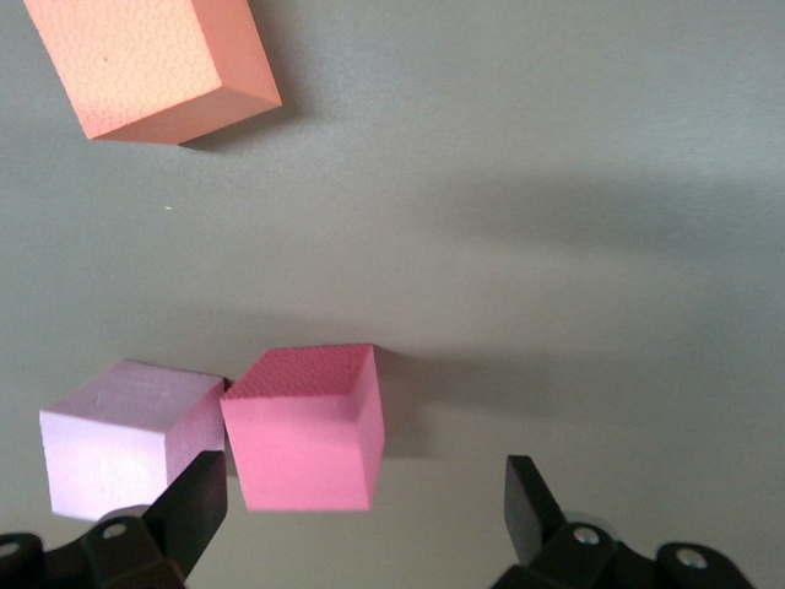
1. To drag the orange-red block @ column 151, row 70 toward the middle of the image, which side of it do you hold, left or right?
Right.
2. If a printer prints this photo starting from its top edge, which of the pink cube @ column 303, row 411 or the orange-red block @ column 151, row 70 gets printed first?
The orange-red block.
3. If the items were numbered upward starting from the bottom of the picture, which of the pink cube @ column 303, row 411 or the orange-red block @ column 151, row 70 gets the larger number?
The orange-red block.
4. Dragging a cursor across the photo from the left edge to the right edge, which would it pass first, the orange-red block @ column 151, row 70 or the pink cube @ column 303, row 411?
The orange-red block.
